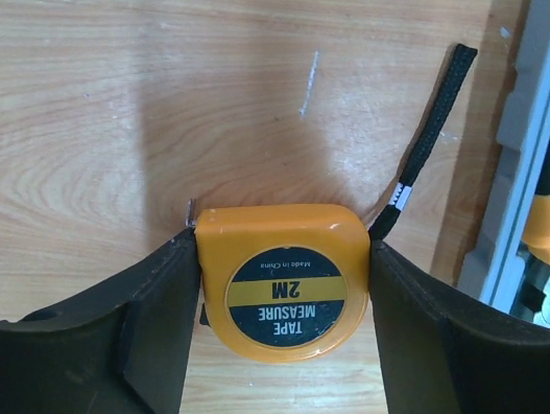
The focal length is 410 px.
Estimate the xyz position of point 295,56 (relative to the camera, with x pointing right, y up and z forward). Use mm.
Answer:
(7, 50, 133)

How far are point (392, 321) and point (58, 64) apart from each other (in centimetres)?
12.7

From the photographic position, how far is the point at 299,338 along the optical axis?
0.144 meters

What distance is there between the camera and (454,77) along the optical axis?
0.138 metres

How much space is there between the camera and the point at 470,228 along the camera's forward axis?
0.163m

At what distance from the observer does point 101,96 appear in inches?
5.19

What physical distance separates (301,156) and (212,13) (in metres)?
0.055

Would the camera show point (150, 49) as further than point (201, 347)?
No

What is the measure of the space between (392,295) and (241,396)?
0.102m

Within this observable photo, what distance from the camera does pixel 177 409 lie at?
121 millimetres

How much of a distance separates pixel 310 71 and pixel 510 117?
7.1 centimetres

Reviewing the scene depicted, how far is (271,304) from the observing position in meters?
0.140

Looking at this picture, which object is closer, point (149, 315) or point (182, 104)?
point (149, 315)

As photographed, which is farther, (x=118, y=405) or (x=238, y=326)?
(x=238, y=326)

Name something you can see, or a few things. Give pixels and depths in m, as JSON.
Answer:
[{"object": "orange round tape measure", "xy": [284, 290], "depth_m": 0.139}]

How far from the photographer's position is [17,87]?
12.8cm

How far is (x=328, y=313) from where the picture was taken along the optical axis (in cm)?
14.1

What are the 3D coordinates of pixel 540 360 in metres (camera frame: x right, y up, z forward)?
(0.032, -0.018, 0.048)
